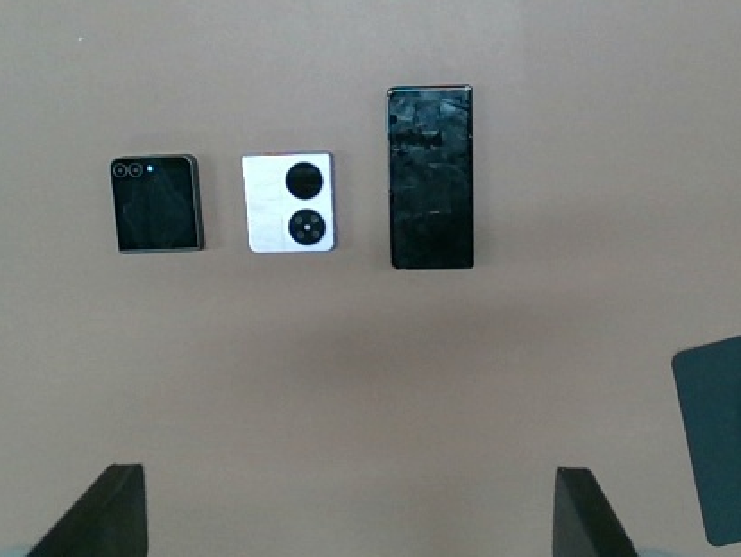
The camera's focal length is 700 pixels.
If the right side of the image is trimmed away right up to the gripper, is the lilac-white phone removed?
1: yes 2: no
2
If you had to nudge the lilac-white phone out of the gripper's reach, which direction, left or right, in the camera frame would you nudge it?
1: right 2: left
2
